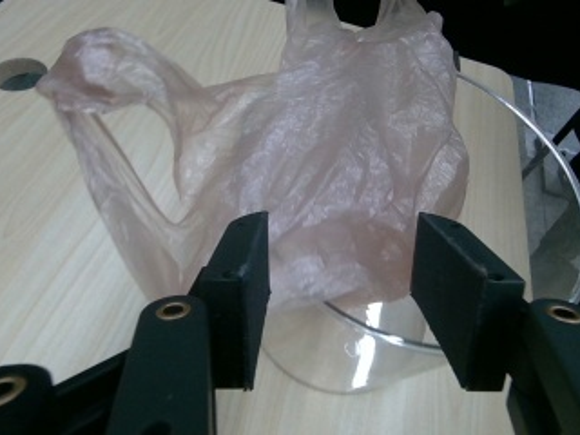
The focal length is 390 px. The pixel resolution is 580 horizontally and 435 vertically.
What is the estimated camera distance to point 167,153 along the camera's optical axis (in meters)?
0.36

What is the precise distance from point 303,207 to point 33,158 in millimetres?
291

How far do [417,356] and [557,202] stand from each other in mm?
125

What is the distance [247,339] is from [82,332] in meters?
0.24

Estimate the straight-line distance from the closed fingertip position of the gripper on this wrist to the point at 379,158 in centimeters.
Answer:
7.5

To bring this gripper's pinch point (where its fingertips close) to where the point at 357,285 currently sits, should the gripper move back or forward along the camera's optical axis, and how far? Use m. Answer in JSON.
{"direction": "forward", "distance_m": 0.043}

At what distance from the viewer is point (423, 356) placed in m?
0.14

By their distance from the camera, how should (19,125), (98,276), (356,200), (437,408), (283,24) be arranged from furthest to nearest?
(283,24)
(19,125)
(98,276)
(437,408)
(356,200)

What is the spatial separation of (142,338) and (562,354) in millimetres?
65

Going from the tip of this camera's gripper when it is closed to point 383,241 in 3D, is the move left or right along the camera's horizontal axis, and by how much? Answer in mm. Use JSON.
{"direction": "right", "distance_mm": 24}

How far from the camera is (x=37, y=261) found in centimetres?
29.5

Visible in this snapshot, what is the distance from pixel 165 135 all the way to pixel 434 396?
0.32 meters

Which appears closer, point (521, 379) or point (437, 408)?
point (521, 379)

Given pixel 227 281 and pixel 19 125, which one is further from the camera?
pixel 19 125

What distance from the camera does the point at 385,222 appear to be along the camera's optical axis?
0.17 m

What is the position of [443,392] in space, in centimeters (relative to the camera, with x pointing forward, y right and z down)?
(27.6, 11.0, 12.5)

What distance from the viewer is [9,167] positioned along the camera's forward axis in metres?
0.34

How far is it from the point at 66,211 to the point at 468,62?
50.1cm

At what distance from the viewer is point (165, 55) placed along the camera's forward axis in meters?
0.44

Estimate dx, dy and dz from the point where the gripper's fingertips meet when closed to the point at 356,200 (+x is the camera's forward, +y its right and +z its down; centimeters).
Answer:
(5.4, 1.3, -1.5)

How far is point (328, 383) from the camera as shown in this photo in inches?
10.02

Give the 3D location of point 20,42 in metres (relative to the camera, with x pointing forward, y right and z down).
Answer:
(0.421, -0.280, -0.183)

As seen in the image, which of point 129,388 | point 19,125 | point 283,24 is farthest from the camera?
point 283,24

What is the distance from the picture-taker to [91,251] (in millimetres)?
305

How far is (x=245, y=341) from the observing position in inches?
3.05

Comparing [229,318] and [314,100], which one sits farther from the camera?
[314,100]

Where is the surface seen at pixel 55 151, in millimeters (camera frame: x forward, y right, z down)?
(351, -204, -58)
